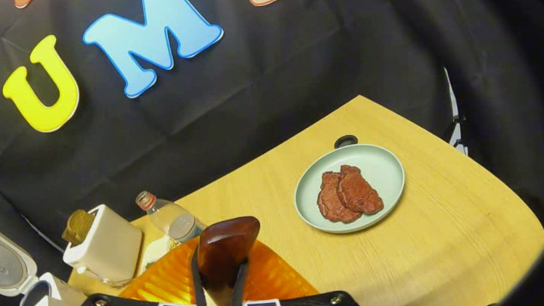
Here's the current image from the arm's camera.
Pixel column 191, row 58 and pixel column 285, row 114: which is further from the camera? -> Comparing how far pixel column 191, row 58 and pixel column 285, row 114 are from the camera, the farther is pixel column 285, row 114.
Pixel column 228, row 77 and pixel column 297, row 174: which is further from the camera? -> Comparing how far pixel column 228, row 77 and pixel column 297, row 174 are from the camera, the farther is pixel column 228, row 77.
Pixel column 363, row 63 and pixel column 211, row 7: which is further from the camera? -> Comparing how far pixel column 363, row 63 and pixel column 211, row 7 are from the camera, the farther is pixel column 363, row 63.
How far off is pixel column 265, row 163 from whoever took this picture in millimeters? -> Pixel column 265, row 163 has a depth from the camera of 643 mm.
